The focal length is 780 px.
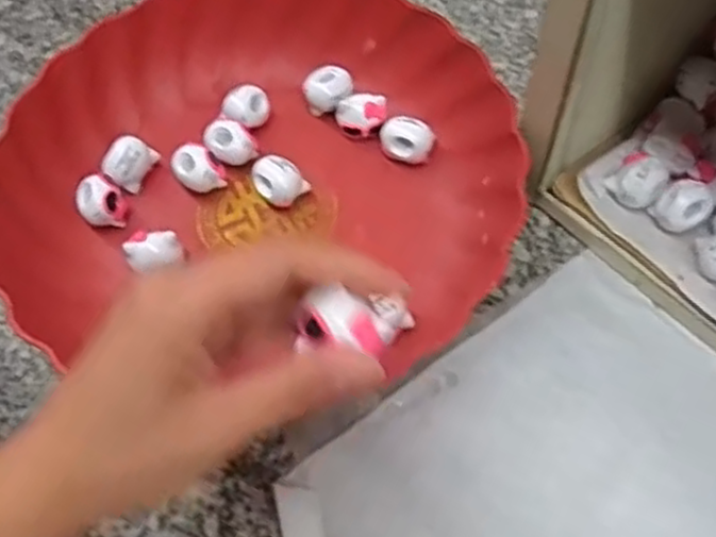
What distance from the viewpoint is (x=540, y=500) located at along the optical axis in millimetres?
315

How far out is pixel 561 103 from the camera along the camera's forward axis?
1.065ft

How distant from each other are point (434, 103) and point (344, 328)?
204 mm

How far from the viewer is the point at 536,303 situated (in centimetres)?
35.7

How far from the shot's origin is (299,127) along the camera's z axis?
16.70 inches

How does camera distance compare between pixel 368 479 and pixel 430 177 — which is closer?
pixel 368 479

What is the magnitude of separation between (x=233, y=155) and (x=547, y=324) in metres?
0.178

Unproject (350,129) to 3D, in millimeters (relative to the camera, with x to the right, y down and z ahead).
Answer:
(-4, -73, 410)

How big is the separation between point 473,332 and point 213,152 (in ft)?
0.523

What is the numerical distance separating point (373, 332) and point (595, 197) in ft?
0.575

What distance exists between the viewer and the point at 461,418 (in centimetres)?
33.4

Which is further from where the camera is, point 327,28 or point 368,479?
point 327,28

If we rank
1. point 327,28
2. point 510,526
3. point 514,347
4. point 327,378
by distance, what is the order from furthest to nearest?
point 327,28, point 514,347, point 510,526, point 327,378

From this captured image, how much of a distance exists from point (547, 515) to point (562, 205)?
14.5 centimetres

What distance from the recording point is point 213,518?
1.060ft

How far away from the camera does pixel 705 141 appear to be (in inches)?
14.67

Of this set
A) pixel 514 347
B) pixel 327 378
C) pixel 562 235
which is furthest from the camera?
pixel 562 235

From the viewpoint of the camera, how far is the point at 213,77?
1.450ft

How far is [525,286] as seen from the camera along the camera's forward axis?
370 millimetres

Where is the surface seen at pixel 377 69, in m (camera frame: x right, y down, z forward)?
(0.011, -0.110, 0.430)

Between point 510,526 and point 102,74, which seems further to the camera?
point 102,74

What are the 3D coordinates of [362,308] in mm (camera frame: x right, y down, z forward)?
(1, 13, 243)

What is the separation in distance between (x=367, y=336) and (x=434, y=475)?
0.109 m
